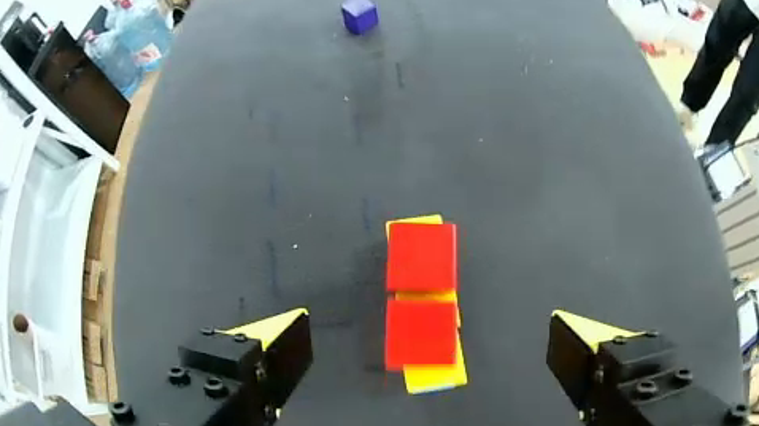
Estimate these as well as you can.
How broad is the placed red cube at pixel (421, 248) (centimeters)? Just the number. 3.0
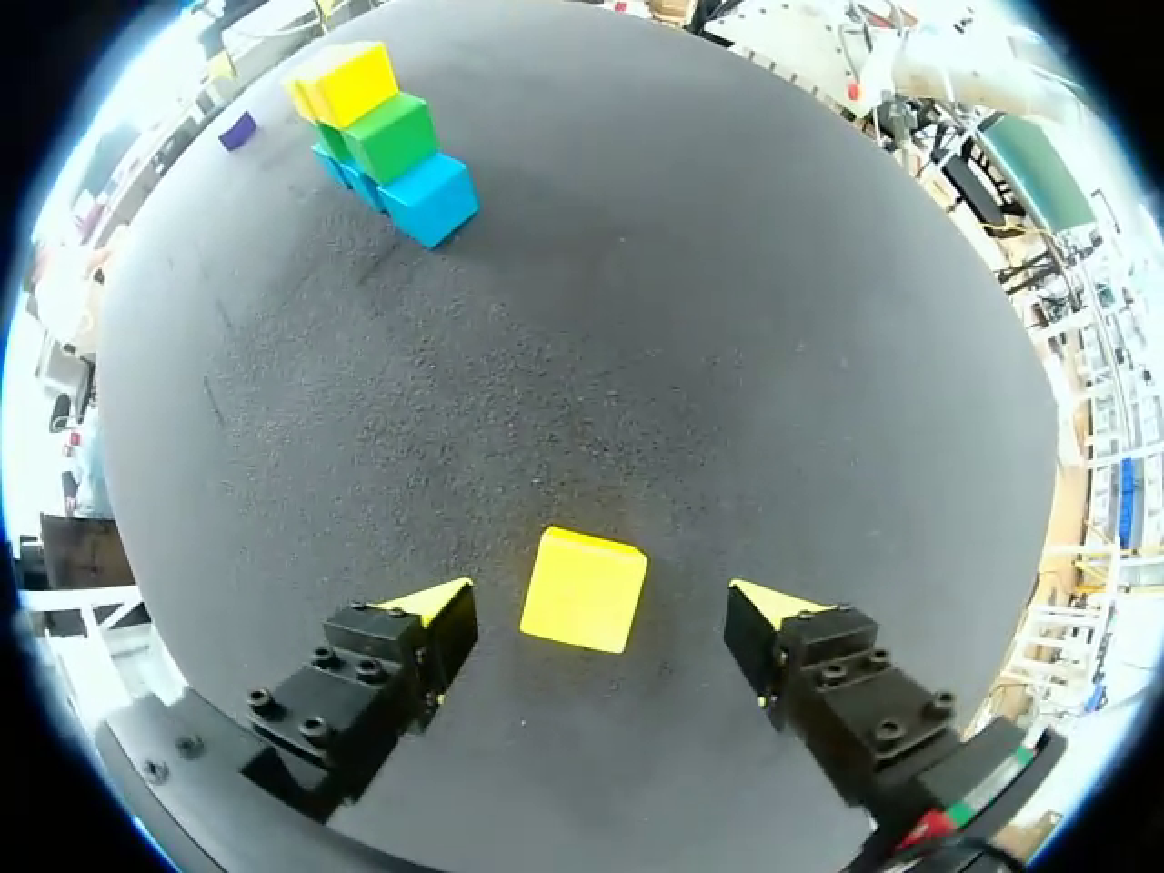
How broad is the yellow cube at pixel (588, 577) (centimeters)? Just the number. 3.1
